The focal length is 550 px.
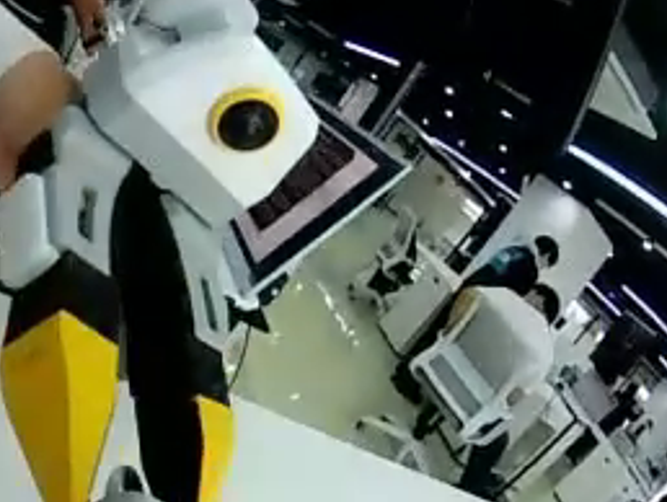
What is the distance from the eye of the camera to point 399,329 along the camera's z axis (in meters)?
4.38

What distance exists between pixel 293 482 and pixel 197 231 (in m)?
0.55

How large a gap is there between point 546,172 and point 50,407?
6699mm

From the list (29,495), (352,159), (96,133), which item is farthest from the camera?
(352,159)

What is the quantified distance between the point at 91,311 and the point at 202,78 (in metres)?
0.09

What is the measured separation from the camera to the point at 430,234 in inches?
234.22

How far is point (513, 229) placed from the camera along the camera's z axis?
6188 mm

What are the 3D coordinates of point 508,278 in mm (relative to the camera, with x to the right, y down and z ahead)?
(1140, 139, 3384)

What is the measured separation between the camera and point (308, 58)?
5318mm

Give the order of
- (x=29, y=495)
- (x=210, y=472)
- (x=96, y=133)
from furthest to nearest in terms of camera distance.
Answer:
(x=29, y=495), (x=96, y=133), (x=210, y=472)

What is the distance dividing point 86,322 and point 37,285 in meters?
0.02

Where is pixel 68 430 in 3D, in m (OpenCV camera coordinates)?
(-0.062, 0.043, 0.113)

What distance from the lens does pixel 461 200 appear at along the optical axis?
605.0cm

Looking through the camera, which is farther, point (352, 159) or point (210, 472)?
point (352, 159)

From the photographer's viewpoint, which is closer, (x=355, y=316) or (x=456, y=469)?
(x=456, y=469)

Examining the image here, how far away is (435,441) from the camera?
330.7cm

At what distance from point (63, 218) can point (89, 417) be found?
0.06 m

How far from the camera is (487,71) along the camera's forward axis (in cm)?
55.7

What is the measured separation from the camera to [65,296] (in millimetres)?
130

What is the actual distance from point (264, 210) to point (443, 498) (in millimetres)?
664

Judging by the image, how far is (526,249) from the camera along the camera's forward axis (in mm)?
3458

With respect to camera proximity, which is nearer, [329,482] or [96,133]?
[96,133]

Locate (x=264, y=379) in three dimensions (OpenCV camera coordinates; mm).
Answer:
(-321, 616, 2568)
